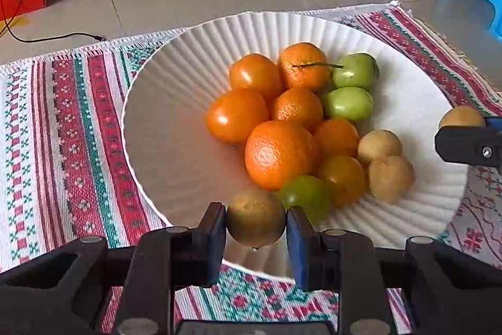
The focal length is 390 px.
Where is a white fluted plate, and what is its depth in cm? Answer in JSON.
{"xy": [171, 132], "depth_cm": 22.8}
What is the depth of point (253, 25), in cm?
29.5
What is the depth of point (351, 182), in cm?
20.5
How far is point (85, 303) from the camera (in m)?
0.07
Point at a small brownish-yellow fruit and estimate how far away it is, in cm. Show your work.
Location: (255, 217)
Opposite edges: (256, 191), (256, 249)
Size in pixels = 249 − 191 = 58 px
Real size ≈ 2.2 cm
Distance = focal length × real size ÷ size in pixels = 390 × 2.2 ÷ 58 = 14.8 cm
